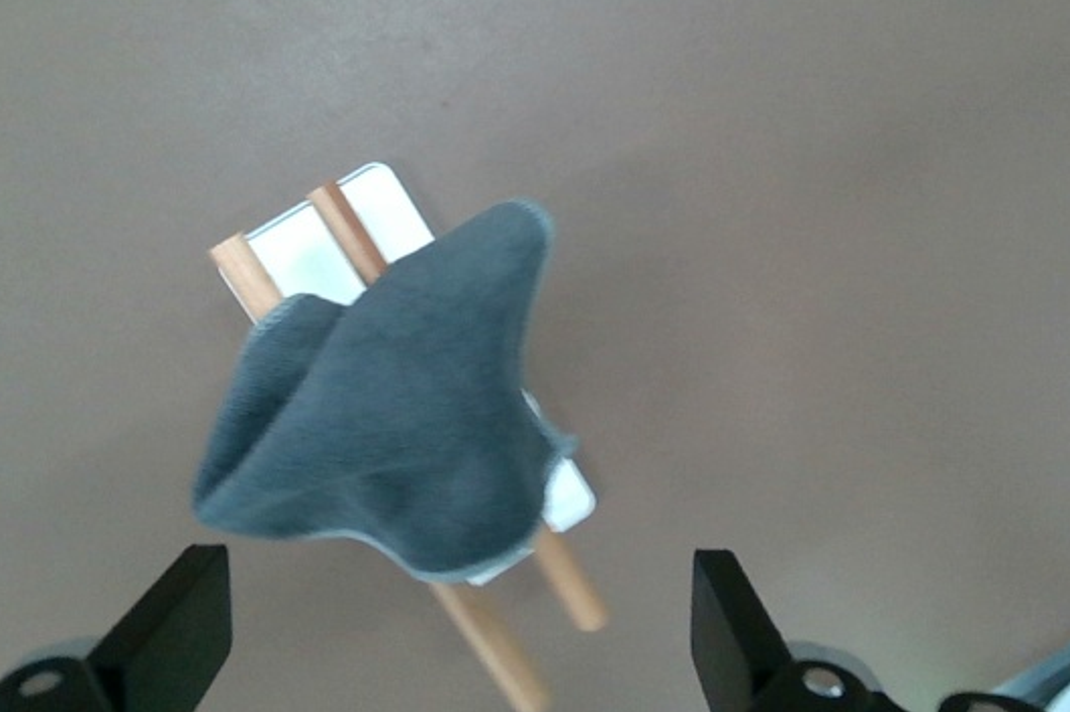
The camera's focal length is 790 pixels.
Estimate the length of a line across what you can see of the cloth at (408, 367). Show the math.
True size ≈ 12.7 cm
Edge pixels: (366, 541), (440, 239)
Size in pixels = √((440 − 366)² + (541 − 239)²) = 311 px
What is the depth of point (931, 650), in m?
0.526
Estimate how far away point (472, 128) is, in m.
0.434
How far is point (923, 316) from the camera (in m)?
0.494
